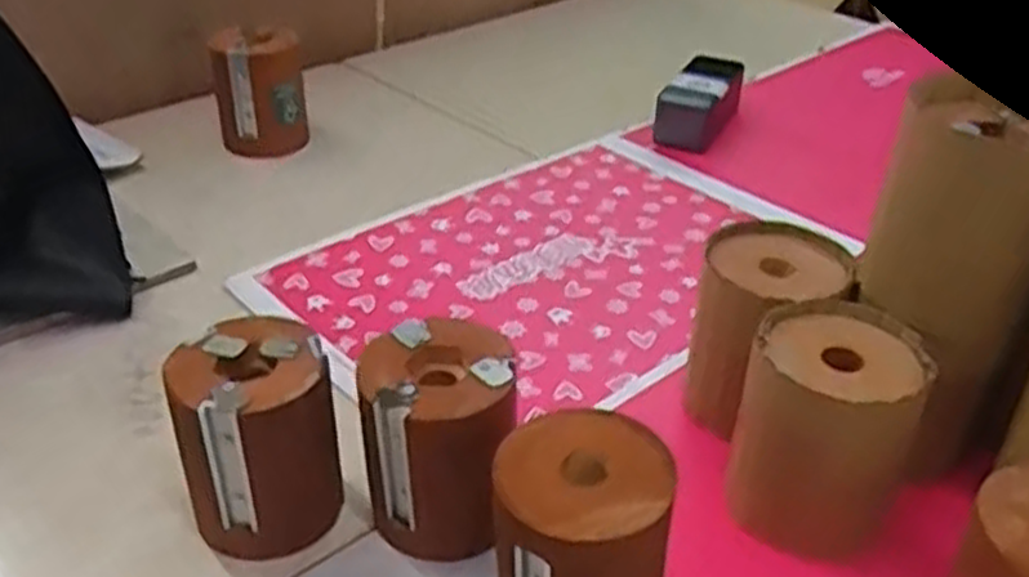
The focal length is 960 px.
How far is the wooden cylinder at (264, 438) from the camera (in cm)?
49.8
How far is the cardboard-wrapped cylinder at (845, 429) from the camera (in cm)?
50.5
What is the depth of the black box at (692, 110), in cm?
96.1
